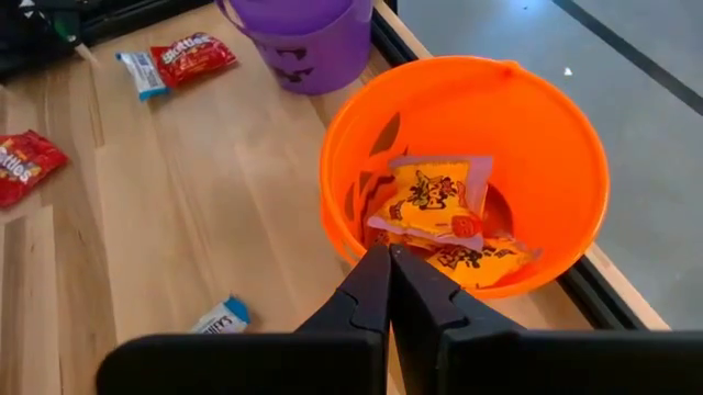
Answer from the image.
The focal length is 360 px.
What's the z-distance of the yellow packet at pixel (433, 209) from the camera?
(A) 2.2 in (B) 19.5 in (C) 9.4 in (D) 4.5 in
C
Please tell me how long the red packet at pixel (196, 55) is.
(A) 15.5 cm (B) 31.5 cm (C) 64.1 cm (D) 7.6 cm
D
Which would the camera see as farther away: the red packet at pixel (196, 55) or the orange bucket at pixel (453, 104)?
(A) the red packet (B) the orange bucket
A
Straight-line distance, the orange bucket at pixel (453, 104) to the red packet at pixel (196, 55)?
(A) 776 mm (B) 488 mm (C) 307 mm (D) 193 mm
C
